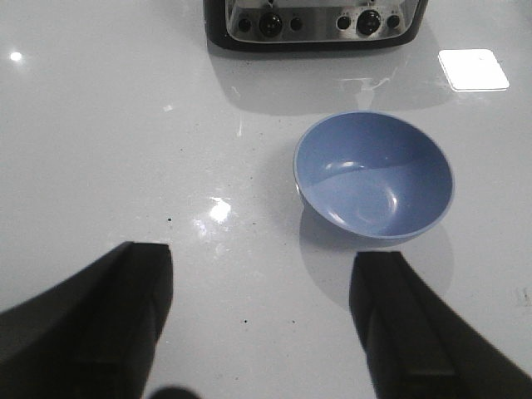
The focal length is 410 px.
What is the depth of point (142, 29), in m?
0.54
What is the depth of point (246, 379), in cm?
30.0
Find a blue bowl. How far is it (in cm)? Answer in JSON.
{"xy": [370, 172], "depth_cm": 40.5}
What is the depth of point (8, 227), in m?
0.37
